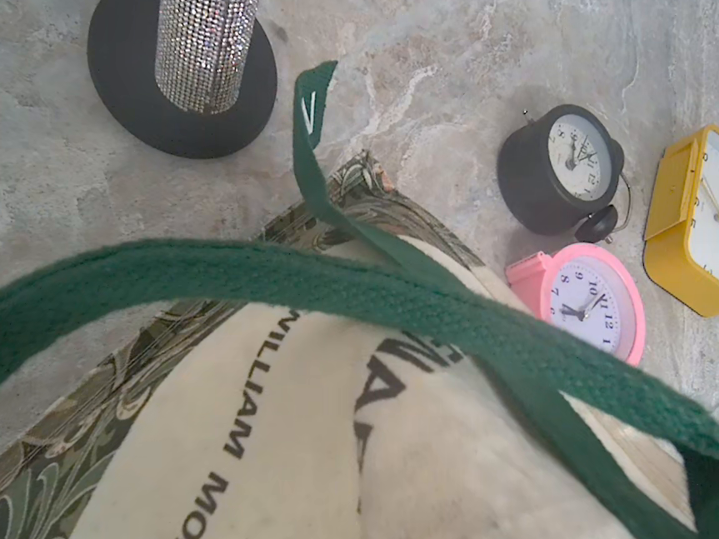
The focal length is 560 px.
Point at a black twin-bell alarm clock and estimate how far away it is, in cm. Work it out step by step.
Pixel: (560, 164)
Endpoints: (497, 164), (619, 177)
Size in the image = sqrt((619 - 497)^2 + (177 - 164)^2) = 123 px
True size: about 10.2 cm
Depth = focal length * true size / size in the image = 560 * 10.2 / 123 = 46.4 cm
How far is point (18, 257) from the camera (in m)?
0.299
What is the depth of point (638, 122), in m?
0.537
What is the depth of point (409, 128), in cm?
41.9
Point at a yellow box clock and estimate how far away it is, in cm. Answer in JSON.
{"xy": [710, 195], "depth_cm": 49.9}
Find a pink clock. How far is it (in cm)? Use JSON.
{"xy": [576, 289], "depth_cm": 43.9}
